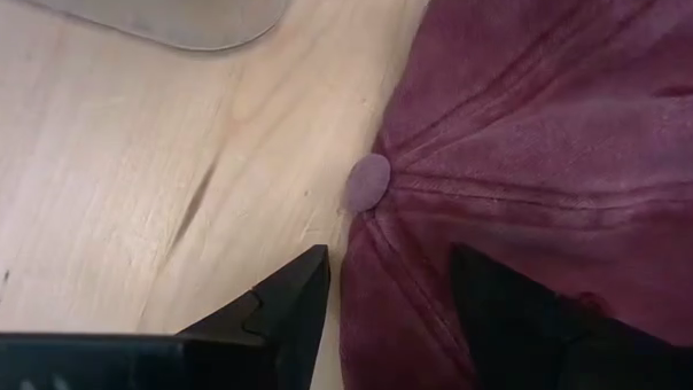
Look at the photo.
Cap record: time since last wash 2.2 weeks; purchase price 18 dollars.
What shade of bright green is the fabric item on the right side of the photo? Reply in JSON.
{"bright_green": false, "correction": "The fabric item is not green; it is a dark maroon or burgundy."}
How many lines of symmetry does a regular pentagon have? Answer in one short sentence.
A regular pentagon has five lines of symmetry.
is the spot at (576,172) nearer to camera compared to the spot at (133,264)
No
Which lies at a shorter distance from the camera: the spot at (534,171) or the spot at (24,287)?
spot at (24,287)
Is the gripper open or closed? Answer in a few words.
It is open
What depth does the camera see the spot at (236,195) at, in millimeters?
102
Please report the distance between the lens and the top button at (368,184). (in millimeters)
110
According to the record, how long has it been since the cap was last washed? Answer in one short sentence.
The cap was last washed 2.2 weeks ago.
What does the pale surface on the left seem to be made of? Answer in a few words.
Light-coloured wood
